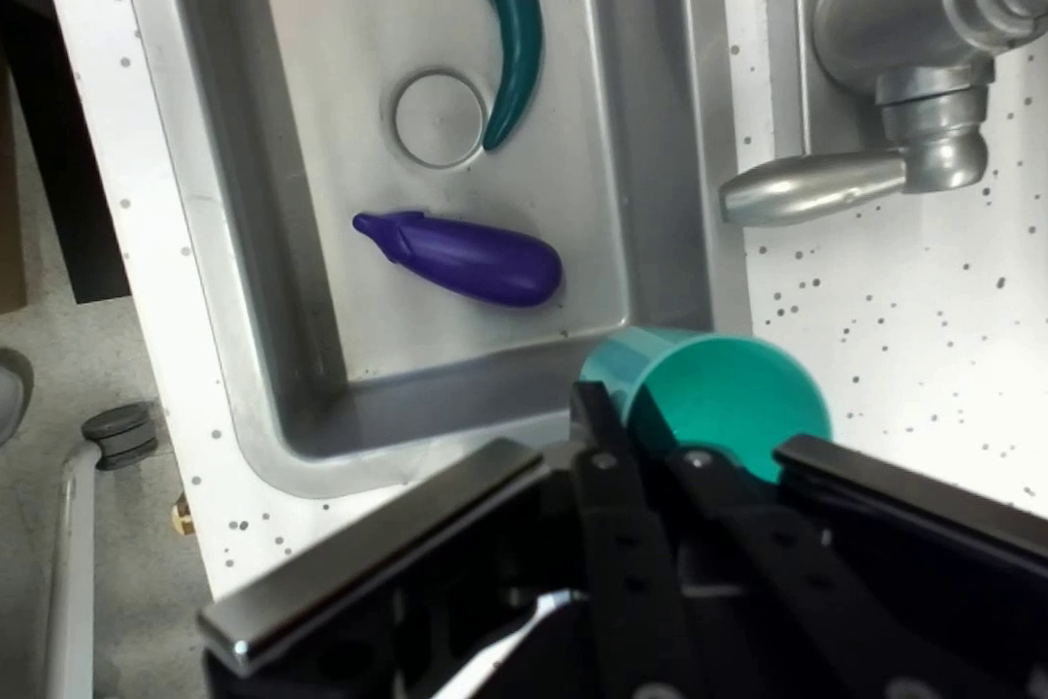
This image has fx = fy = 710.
Grasp planning: width of the purple eggplant at (490, 263)? (in centimeters) No need to be exact. Write numbers in words.
Answer:
Three centimetres.
What's the depth to the teal pepper? (in centimeters) No need to be exact. Write numbers in words.
Answer:
Twenty-seven centimetres.
The length of the purple eggplant at (490, 263) is what? (in centimeters) No need to be exact. Write numbers in words.
Answer:
Eight centimetres.
Next: the green cup or the purple eggplant at (490, 263), which is closer to the camera?
Answer:
The green cup.
